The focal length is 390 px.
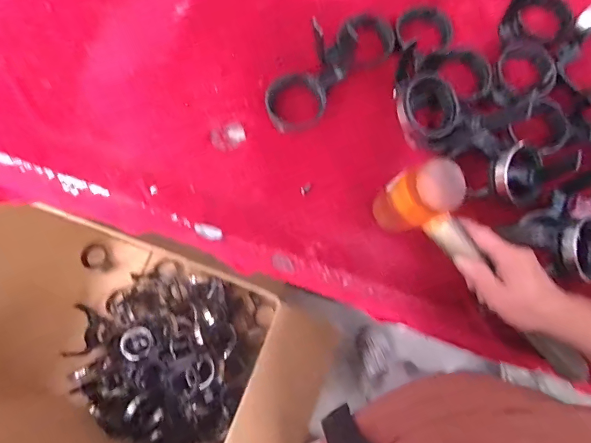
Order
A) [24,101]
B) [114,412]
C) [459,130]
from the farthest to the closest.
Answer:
1. [114,412]
2. [24,101]
3. [459,130]

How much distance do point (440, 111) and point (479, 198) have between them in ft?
0.371

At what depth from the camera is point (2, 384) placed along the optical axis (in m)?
0.933

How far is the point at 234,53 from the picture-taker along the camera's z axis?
49.8cm

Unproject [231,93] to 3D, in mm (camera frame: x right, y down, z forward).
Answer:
(-80, -159, 483)

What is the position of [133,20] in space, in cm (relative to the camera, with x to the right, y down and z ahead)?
(-21.0, -26.1, 51.0)

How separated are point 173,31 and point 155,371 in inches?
30.12

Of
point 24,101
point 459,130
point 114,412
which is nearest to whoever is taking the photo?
point 459,130

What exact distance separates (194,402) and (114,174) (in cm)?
68.3

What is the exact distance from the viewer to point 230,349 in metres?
1.004

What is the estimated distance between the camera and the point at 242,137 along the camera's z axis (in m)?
0.476

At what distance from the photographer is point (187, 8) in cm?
51.3

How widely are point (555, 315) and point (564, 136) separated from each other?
0.238 meters

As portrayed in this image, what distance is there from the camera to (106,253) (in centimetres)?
114.0

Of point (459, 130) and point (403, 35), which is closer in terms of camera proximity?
point (459, 130)

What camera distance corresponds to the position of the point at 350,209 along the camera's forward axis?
18.07 inches

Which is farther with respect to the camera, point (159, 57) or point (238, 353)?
point (238, 353)

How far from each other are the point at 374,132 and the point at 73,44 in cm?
40.0

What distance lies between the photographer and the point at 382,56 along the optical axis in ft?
1.572

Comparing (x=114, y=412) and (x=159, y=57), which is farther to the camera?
(x=114, y=412)

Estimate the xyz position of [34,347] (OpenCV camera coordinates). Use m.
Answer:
(-0.662, 0.321, 1.004)

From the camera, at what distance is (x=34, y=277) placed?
3.394ft

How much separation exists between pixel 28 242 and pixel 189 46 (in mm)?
814
